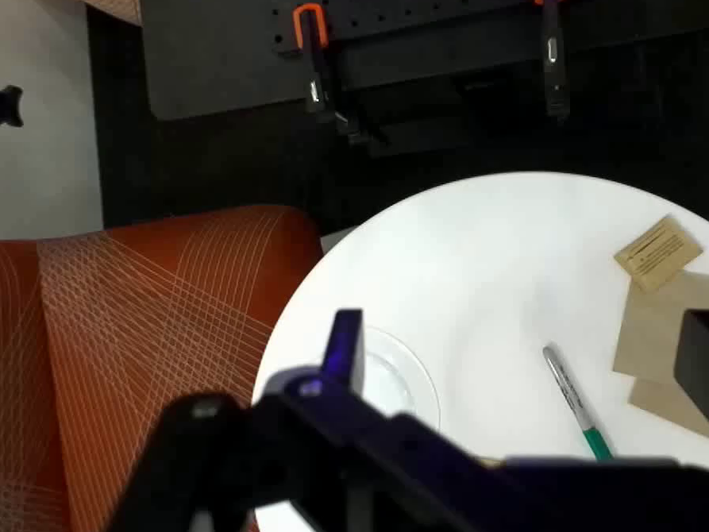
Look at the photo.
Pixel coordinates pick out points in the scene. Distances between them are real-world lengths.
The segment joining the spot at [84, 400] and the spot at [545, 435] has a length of 33.1 inches.
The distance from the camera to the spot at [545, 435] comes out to 22.3 inches.
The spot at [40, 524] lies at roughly 40.8 inches from the camera.
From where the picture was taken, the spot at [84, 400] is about 42.6 inches away.
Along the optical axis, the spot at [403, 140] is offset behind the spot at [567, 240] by 28.9 inches.
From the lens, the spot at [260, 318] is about 38.0 inches away.
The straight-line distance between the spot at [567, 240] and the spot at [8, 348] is 36.0 inches.
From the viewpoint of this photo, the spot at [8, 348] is 40.0 inches away.
